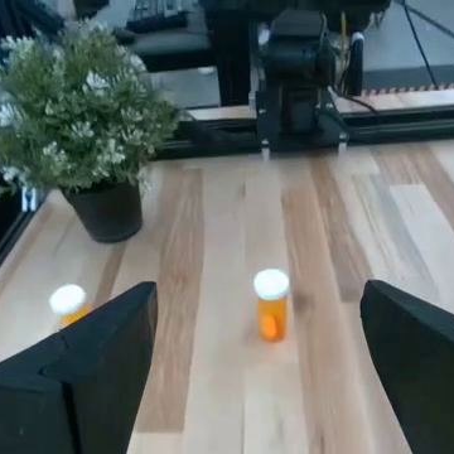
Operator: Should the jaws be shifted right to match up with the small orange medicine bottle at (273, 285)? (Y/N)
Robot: Y
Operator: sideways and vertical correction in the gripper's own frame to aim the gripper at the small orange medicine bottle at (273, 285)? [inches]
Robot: 1 inch right / 4 inches down
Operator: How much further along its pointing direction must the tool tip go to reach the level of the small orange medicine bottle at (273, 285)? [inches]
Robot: 7 inches
